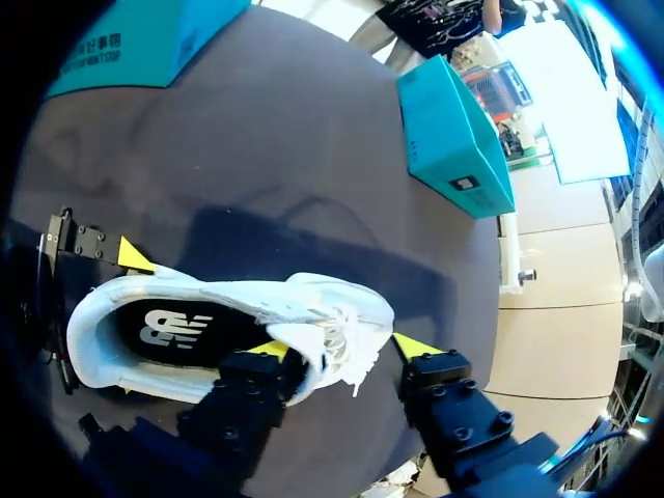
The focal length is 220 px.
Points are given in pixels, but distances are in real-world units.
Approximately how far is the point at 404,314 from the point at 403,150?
0.297 m

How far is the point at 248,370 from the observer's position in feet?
0.224

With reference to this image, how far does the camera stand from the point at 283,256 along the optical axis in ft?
0.725

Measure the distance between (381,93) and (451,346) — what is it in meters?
0.577

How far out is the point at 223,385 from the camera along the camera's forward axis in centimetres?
6.3

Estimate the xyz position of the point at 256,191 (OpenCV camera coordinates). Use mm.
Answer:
(-93, -66, 207)

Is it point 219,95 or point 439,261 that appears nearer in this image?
point 219,95

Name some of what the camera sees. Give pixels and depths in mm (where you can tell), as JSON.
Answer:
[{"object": "black insole", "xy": [176, 329], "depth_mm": 119}, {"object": "raised tongue", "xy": [308, 338]}]

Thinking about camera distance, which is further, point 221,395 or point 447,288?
point 447,288

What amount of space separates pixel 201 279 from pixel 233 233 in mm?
54

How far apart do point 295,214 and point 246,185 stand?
63mm

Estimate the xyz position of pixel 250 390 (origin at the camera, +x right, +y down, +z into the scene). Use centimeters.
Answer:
(-3.5, 5.0, 6.4)

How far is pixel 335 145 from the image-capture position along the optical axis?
27.5 centimetres

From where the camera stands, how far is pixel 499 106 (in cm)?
180.5

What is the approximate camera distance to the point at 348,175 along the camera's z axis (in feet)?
0.931

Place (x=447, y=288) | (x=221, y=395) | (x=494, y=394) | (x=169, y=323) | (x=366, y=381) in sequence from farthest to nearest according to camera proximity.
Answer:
(x=494, y=394) → (x=447, y=288) → (x=366, y=381) → (x=169, y=323) → (x=221, y=395)

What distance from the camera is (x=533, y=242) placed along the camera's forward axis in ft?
5.131

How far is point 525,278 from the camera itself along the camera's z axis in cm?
125.0
